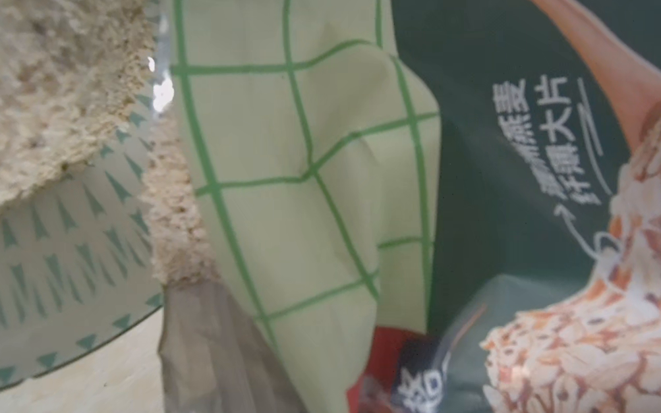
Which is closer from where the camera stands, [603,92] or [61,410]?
[603,92]

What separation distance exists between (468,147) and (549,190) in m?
0.018

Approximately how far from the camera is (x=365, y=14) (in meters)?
0.091

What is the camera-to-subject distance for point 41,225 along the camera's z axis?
135mm

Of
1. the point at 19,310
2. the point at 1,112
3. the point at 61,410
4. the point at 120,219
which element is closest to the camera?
the point at 1,112

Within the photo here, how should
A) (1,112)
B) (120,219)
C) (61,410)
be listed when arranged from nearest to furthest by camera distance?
(1,112) → (120,219) → (61,410)

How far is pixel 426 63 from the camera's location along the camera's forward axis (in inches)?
3.62

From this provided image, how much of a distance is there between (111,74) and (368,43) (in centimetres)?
6.3

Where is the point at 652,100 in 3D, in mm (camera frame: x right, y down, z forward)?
(67, -21, 92)

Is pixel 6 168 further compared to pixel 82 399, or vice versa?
pixel 82 399

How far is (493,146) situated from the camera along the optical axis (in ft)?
0.296

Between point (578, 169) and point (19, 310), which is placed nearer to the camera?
point (578, 169)

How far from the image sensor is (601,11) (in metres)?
0.090

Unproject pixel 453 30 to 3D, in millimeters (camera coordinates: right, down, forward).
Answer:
(26, -35, 93)

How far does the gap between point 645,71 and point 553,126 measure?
0.075 feet

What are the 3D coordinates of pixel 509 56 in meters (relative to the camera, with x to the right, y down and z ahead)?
(0.037, -0.029, 0.091)

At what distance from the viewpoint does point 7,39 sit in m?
0.076

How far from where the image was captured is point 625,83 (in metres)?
0.090

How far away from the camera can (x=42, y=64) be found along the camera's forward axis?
0.085 m

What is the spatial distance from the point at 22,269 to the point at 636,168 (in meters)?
0.161

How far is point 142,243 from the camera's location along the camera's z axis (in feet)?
0.499

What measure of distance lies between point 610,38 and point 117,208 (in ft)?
0.479

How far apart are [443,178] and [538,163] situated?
0.064 ft
